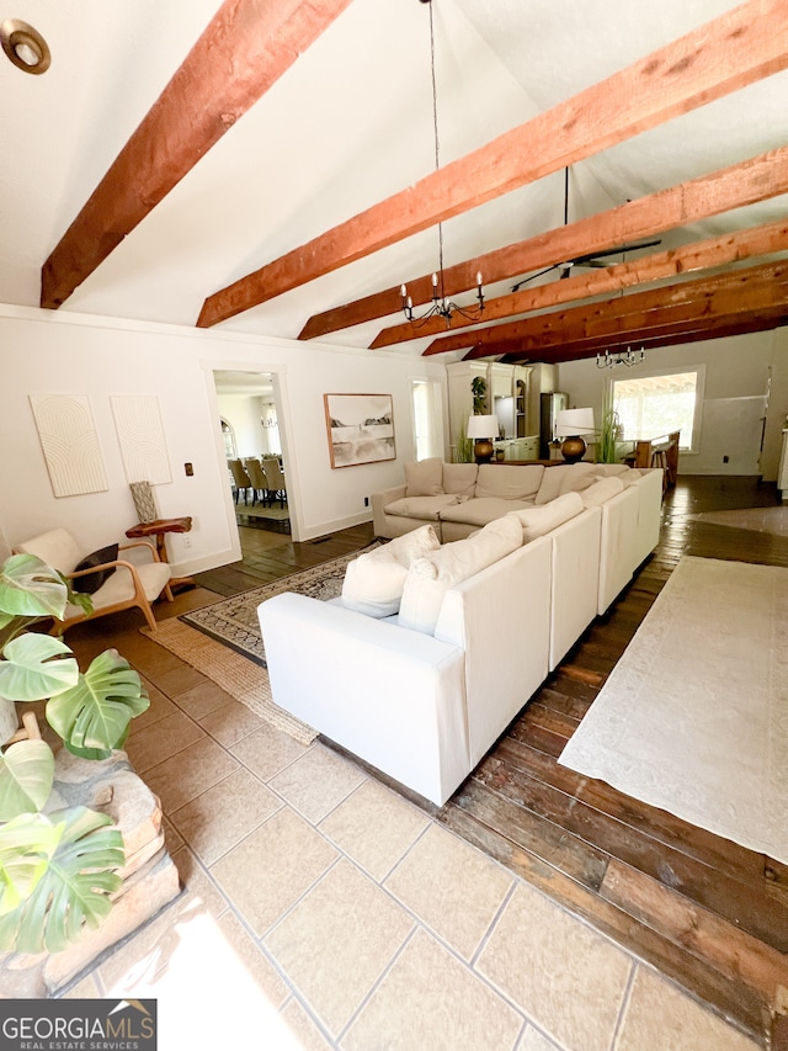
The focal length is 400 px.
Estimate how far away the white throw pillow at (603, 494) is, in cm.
272.9
